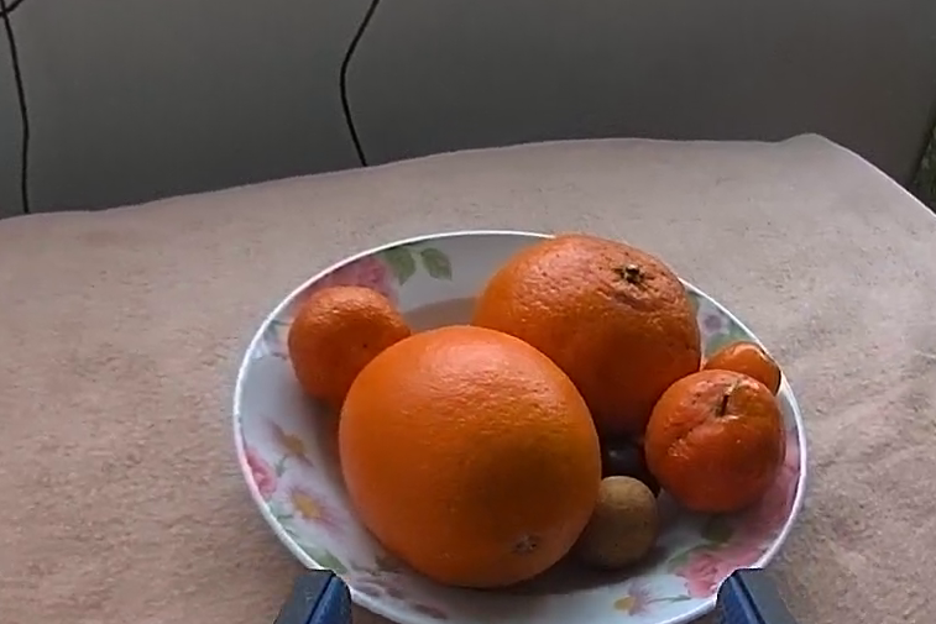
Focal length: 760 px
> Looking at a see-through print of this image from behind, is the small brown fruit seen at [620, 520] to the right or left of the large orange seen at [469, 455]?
left
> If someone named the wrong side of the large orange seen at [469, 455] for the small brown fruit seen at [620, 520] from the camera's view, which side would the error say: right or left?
left
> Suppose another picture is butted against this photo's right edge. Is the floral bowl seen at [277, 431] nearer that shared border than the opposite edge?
no
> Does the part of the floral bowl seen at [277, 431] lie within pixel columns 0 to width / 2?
yes
